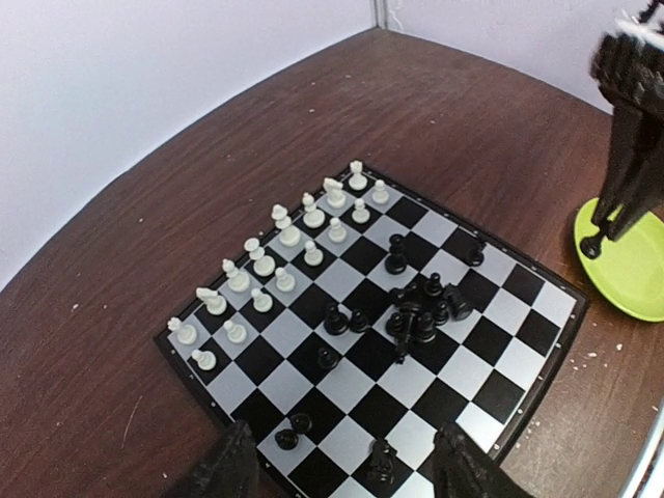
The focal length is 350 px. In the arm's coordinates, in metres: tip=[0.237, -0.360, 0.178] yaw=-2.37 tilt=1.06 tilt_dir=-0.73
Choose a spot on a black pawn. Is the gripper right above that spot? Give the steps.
Black pawn: pixel (335, 324)
Spot straight below the gripper: (368, 463)
Offset right in the picture ≈ -0.022 m
Offset up in the picture ≈ 0.101 m
Picture right, in the arm's axes = (cos(yaw), sin(yaw)) = (cos(-2.37), sin(-2.37)) = (-0.717, -0.697)
Picture up, in the arm's axes = (-sin(yaw), cos(yaw)) = (0.697, -0.717)
Move = offset right * picture right + offset up * picture up = -0.022 * (-0.717, -0.697) + 0.101 * (0.697, -0.717) = (0.086, -0.057) m
New position = tip + move = (0.237, -0.360) + (0.086, -0.057) = (0.323, -0.417) m
Distance to move = sqrt(0.086^2 + (-0.057)^2) = 0.103 m
Lined up (within 0.02 m)? 0.103 >= 0.02, so no
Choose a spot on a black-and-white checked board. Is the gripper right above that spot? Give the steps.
Black-and-white checked board: pixel (490, 365)
Spot straight below the gripper: (368, 463)
Offset right in the picture ≈ 0.093 m
Offset up in the picture ≈ 0.064 m
Picture right, in the arm's axes = (cos(yaw), sin(yaw)) = (cos(-2.37), sin(-2.37)) = (-0.717, -0.697)
Picture up, in the arm's axes = (-sin(yaw), cos(yaw)) = (0.697, -0.717)
Move = offset right * picture right + offset up * picture up = 0.093 * (-0.717, -0.697) + 0.064 * (0.697, -0.717) = (-0.022, -0.111) m
New position = tip + move = (0.237, -0.360) + (-0.022, -0.111) = (0.215, -0.471) m
Distance to move = sqrt((-0.022)^2 + (-0.111)^2) = 0.113 m
Lined up (within 0.02 m)? 0.113 >= 0.02, so no
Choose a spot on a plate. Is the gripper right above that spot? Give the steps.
Plate: pixel (628, 272)
Spot straight below the gripper: (368, 463)
Offset right in the picture ≈ 0.268 m
Offset up in the picture ≈ 0.139 m
Picture right, in the arm's axes = (cos(yaw), sin(yaw)) = (cos(-2.37), sin(-2.37)) = (-0.717, -0.697)
Picture up, in the arm's axes = (-sin(yaw), cos(yaw)) = (0.697, -0.717)
Move = offset right * picture right + offset up * picture up = 0.268 * (-0.717, -0.697) + 0.139 * (0.697, -0.717) = (-0.095, -0.286) m
New position = tip + move = (0.237, -0.360) + (-0.095, -0.286) = (0.142, -0.646) m
Distance to move = sqrt((-0.095)^2 + (-0.286)^2) = 0.301 m
Lined up (within 0.02 m)? 0.301 >= 0.02, so no
